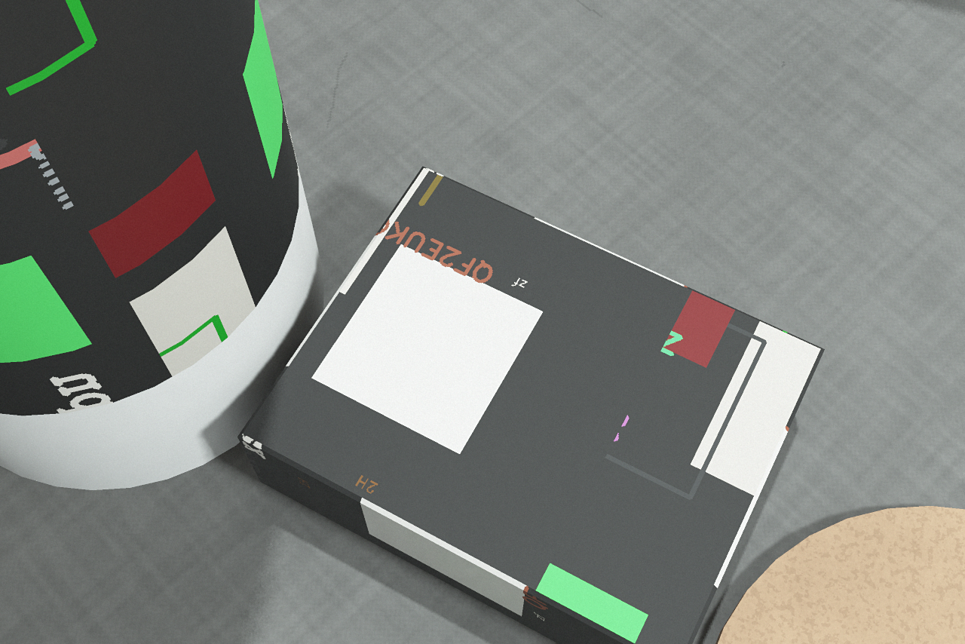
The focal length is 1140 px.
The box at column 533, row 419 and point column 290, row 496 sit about 5.5 cm from each other.
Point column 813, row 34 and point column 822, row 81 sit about 1.5 cm from each other.
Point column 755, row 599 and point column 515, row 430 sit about 5.8 cm from each other.
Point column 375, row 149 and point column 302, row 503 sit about 8.9 cm from each other.
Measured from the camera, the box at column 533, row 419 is 21.3 cm away.
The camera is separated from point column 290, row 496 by 23.2 cm.
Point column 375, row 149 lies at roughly 27.4 cm from the camera.
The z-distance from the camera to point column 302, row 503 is 23.1 cm.
